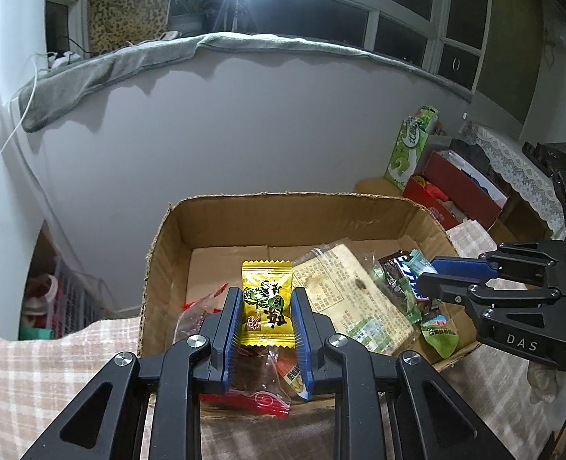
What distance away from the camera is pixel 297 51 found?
1.419 ft

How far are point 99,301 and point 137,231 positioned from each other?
1.256 feet

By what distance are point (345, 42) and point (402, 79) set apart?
2.830 ft

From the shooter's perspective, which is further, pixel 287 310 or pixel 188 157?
pixel 188 157

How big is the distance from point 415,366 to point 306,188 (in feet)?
2.270

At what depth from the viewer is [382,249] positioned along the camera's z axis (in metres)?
0.263

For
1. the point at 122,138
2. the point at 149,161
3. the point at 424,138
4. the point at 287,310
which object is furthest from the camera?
the point at 424,138

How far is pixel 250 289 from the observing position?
0.124m

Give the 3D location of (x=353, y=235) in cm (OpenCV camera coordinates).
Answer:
(7.8, 0.6, 26.0)

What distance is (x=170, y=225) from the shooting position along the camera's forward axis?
0.619 ft

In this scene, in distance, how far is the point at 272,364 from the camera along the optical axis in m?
0.120

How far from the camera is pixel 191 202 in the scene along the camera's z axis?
0.202 m

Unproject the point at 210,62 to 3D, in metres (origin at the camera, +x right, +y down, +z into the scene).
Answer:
(-0.136, -0.330, 0.384)

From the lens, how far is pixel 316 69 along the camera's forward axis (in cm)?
48.0

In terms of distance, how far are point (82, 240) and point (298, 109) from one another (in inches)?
26.13

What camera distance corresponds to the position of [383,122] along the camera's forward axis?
2.218 feet

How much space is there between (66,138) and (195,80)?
0.989 ft

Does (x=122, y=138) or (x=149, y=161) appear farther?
(x=149, y=161)

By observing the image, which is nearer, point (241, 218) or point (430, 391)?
point (430, 391)

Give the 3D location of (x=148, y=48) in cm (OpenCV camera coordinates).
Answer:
(-23.9, -33.6, 30.5)

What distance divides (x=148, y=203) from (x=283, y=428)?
55.8 centimetres

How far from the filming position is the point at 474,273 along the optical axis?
5.56 inches

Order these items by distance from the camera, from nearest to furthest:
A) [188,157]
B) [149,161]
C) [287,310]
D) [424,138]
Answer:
[287,310], [149,161], [188,157], [424,138]
